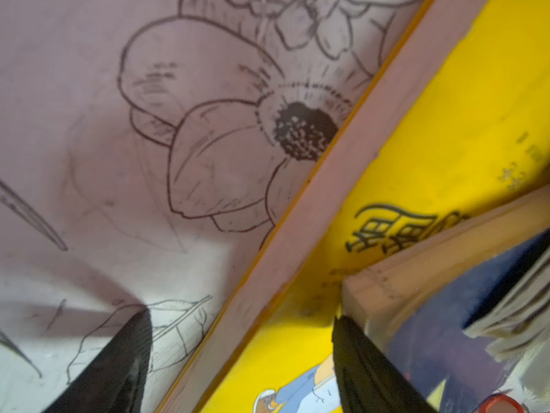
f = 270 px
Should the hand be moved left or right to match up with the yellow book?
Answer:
right
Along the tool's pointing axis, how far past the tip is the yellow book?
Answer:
0.8 inches
